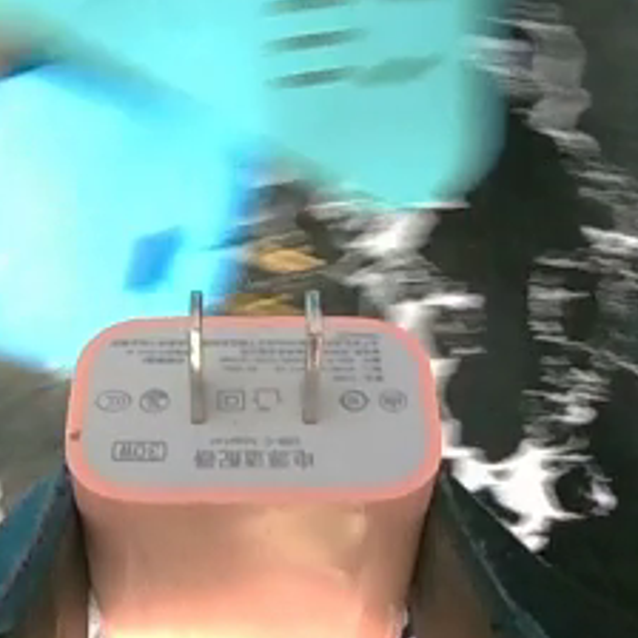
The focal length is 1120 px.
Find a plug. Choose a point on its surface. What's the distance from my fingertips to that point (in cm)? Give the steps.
Where the fingertips would meet: pixel (257, 496), depth ≈ 14.9 cm
Plug: pixel (254, 454), depth ≈ 12.2 cm
Ahead = object depth − fingertip depth = 12.2 − 14.9 = -2.7 cm
Right of the fingertips ≈ 0.0 cm
Down from the fingertips ≈ -0.8 cm
Straight-line distance = √(ahead² + right² + down²) = √((-2.7)² + 0.0² + (-0.8)²) = 2.8 cm
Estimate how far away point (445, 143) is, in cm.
19.6
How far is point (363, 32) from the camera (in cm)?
18.3
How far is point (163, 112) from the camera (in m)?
0.210
